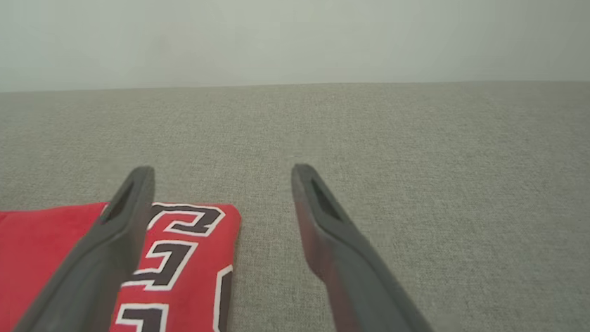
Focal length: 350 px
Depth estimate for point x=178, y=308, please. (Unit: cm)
13.9

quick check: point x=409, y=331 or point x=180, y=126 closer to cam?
point x=409, y=331

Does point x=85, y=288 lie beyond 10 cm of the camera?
no

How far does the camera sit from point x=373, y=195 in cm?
23.1

